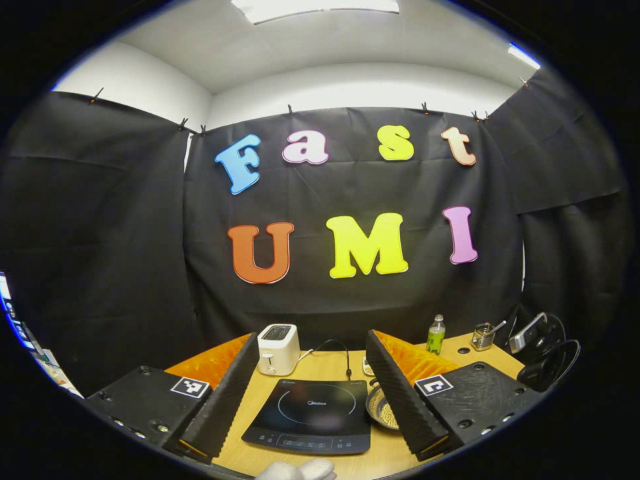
**Question:** How distant is point (210, 379) from point (467, 227) (cm)? A rough figure will do. Number only.
**Answer:** 106

**Question:** depth of point (251, 105)
Report lengths in cm. A rough figure will do. Number only.
**Answer:** 127

**Question:** depth check: point (411, 206) vs point (264, 365), which is farther
**Answer:** point (411, 206)

